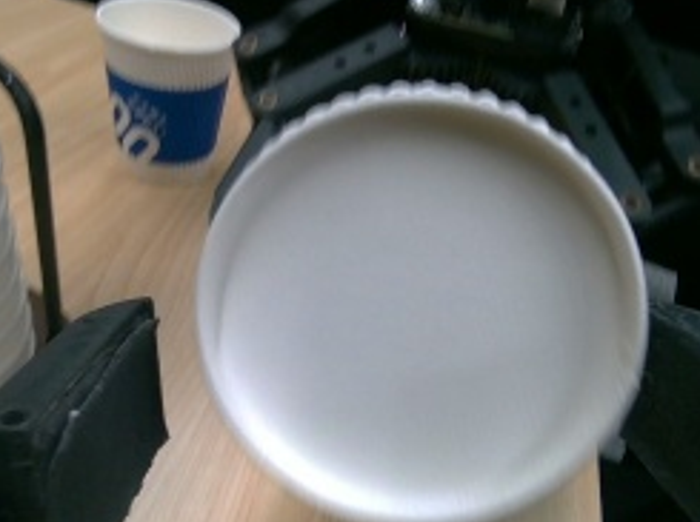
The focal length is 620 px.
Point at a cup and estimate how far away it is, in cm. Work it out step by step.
Position in the image: (141, 12)
Edge pixels: (110, 84), (227, 84)
Apparent size = 227 - 110 = 117 px
Real size ~ 6.6 cm
Depth = focal length * real size / apparent size = 620 * 6.6 / 117 = 35.0 cm
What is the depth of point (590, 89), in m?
0.179
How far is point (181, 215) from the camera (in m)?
0.367
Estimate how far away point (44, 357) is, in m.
0.078
